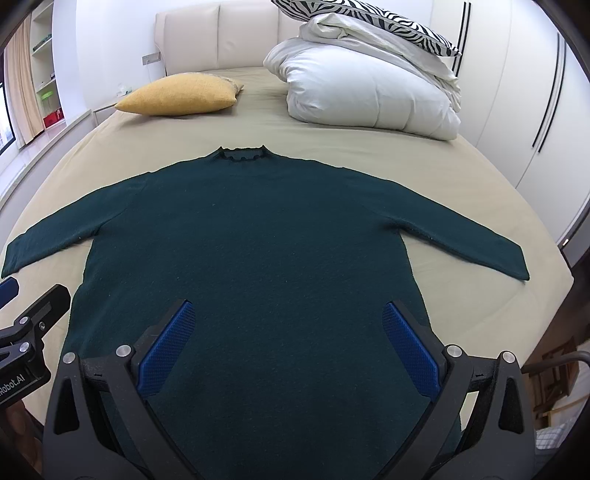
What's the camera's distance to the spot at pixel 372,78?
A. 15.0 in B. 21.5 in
B
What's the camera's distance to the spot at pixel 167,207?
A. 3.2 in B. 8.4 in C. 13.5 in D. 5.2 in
C
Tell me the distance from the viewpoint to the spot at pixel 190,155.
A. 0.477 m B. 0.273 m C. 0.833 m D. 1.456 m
A
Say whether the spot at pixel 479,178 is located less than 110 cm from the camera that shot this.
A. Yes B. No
A
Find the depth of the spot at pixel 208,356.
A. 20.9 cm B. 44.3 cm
A
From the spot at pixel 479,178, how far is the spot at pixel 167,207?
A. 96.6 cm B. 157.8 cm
A
